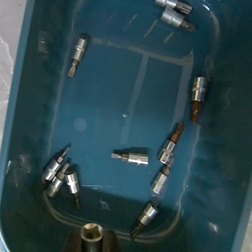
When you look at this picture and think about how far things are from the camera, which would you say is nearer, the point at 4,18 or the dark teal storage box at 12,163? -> the dark teal storage box at 12,163
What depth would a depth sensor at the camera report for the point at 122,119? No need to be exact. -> 8 inches
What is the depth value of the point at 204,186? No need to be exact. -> 7 inches
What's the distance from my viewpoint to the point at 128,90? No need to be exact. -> 8 inches
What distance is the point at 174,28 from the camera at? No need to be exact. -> 8 inches
